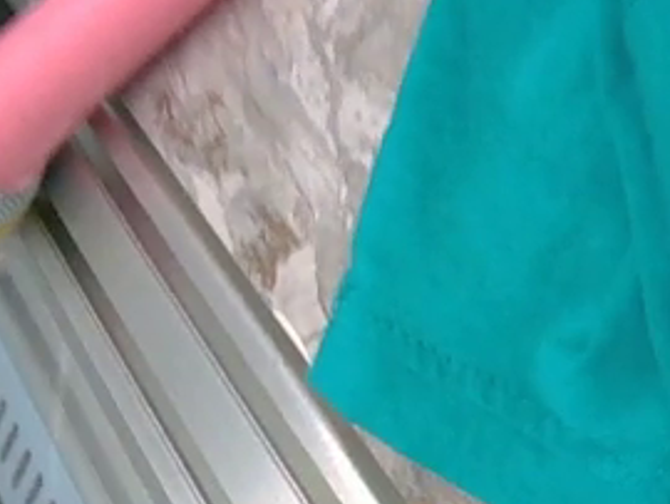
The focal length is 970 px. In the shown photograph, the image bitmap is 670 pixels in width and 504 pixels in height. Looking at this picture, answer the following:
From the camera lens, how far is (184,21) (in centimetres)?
24.6

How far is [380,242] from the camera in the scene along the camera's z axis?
0.617 ft

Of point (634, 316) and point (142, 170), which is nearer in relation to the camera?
point (634, 316)

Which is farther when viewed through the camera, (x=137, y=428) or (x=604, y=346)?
(x=137, y=428)

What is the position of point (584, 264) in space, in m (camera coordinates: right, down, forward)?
(0.042, 0.002, 0.161)

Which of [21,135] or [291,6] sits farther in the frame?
[21,135]

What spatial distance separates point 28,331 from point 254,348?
0.110 metres

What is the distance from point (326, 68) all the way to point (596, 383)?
0.100 metres

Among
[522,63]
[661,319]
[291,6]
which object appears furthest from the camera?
[291,6]

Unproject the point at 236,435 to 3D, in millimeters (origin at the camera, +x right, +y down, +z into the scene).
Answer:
(-24, 45, 237)

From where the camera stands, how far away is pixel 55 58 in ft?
0.829

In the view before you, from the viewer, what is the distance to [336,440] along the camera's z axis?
0.213m

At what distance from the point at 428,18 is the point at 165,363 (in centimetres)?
12.2

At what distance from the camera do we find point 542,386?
166 millimetres

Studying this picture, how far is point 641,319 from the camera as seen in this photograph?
0.494ft

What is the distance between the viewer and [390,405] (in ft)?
0.600

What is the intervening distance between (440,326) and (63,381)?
0.514ft

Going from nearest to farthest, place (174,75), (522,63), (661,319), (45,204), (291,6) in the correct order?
(661,319) < (522,63) < (291,6) < (174,75) < (45,204)

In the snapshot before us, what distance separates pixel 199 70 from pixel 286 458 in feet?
0.334

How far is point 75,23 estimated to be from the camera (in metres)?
0.247

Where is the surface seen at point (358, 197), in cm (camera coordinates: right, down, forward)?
(0.5, -1.2, 21.3)

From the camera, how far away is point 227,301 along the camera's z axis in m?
0.243

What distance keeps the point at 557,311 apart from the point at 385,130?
0.051m
